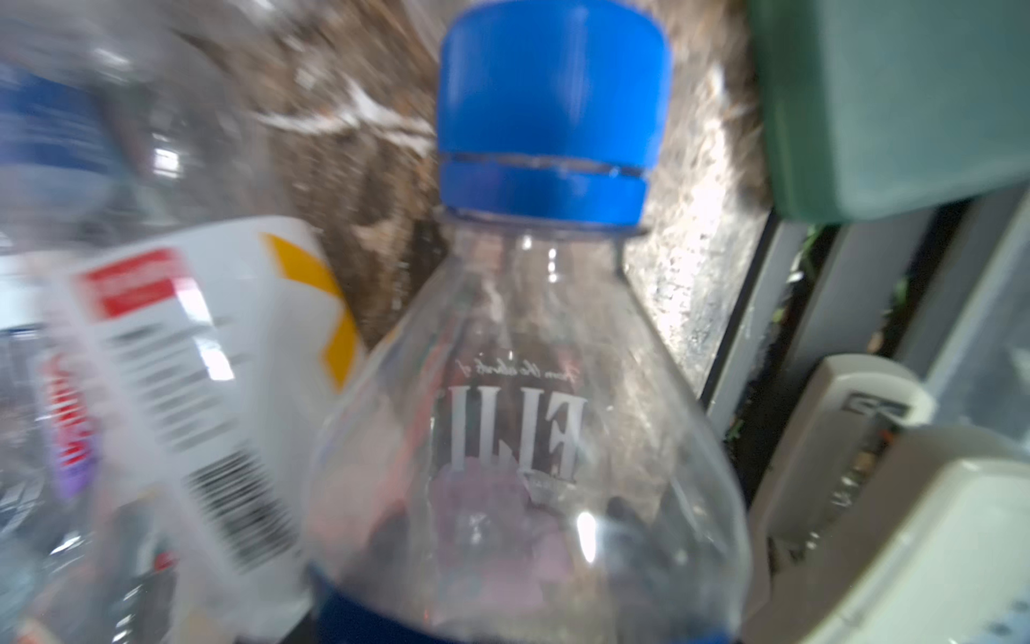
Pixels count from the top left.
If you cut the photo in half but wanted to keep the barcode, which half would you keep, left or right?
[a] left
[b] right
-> a
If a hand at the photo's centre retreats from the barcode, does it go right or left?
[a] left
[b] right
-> b
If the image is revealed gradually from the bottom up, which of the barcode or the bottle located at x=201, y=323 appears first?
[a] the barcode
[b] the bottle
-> a
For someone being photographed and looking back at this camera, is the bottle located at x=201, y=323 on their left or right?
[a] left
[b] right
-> b
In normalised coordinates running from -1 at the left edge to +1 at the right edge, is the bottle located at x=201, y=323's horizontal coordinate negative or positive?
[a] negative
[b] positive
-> a
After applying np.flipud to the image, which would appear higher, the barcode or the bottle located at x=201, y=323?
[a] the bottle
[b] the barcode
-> b
